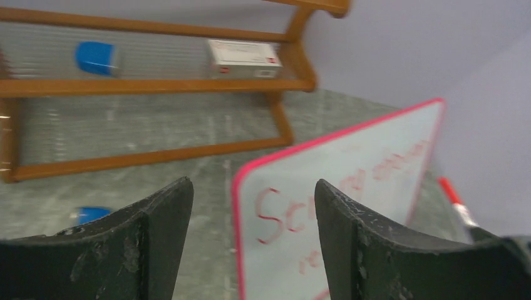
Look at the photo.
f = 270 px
- Would the gripper still be short of the whiteboard at (369, 159) after advancing 7 cm in the direction it points? Answer yes or no.
- yes
- Horizontal alignment with the whiteboard at (369, 159) requires moving which way, left or right?
- right
